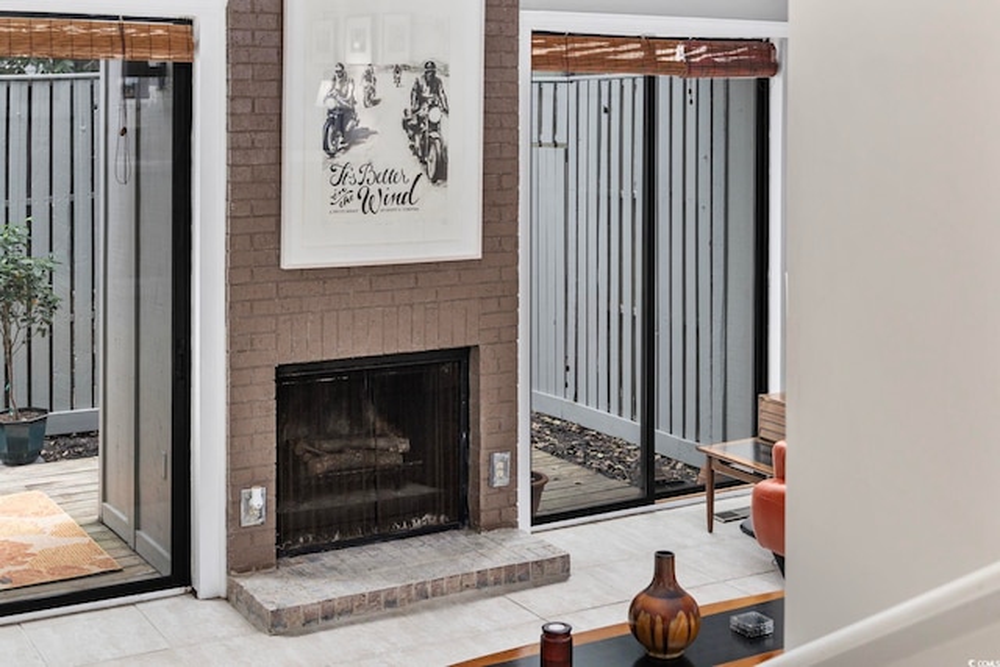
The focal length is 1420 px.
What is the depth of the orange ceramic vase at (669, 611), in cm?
367.8
